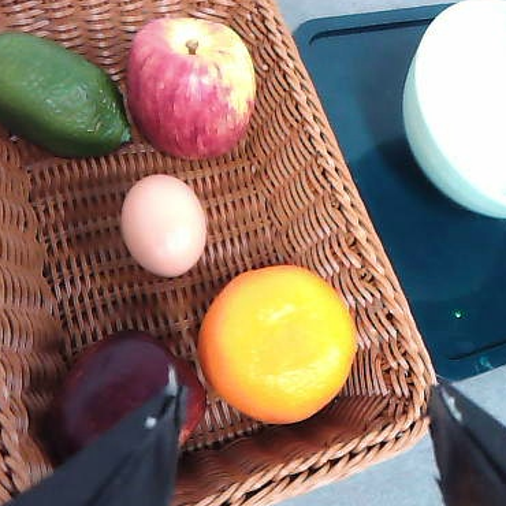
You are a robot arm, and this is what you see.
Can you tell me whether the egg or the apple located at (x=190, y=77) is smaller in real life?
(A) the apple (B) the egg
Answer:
B
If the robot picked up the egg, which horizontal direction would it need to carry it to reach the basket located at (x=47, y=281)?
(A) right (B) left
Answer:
B
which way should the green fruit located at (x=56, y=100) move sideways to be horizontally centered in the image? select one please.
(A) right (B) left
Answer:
A
